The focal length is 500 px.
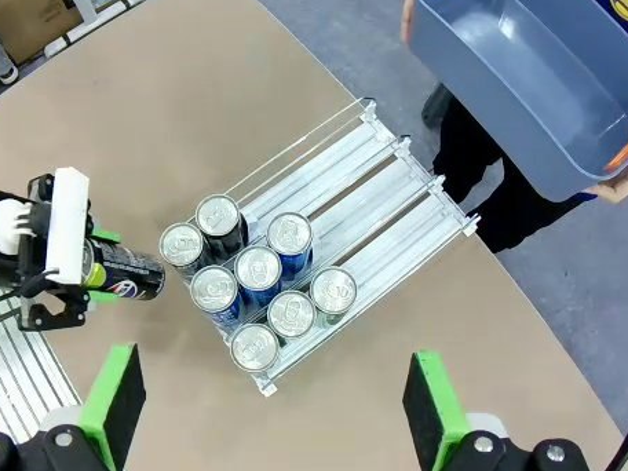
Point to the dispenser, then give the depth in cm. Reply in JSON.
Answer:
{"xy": [378, 176], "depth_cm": 71.8}

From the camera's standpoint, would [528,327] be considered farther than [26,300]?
Yes

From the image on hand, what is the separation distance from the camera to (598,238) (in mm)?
1690

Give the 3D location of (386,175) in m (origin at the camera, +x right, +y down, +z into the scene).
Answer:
(0.107, -0.087, 0.720)

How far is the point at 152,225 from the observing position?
2.263ft

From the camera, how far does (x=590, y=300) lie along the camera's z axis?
1631 millimetres

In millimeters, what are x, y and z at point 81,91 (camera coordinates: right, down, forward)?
(-392, -245, 753)

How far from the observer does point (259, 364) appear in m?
0.50

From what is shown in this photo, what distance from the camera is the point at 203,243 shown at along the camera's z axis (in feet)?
1.81

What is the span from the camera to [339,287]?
529mm

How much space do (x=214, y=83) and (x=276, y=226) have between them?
0.34 metres

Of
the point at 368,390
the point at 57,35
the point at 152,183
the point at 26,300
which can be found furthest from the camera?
the point at 57,35

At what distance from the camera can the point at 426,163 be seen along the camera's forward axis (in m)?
1.73

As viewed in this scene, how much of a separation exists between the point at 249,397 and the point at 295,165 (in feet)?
1.10

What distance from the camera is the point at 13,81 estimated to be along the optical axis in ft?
5.71

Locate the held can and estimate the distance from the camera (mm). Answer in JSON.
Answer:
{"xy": [127, 278], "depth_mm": 461}

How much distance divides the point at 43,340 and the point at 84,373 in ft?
0.65

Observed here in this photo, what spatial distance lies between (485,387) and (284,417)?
0.28 m

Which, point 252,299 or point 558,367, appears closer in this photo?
point 252,299
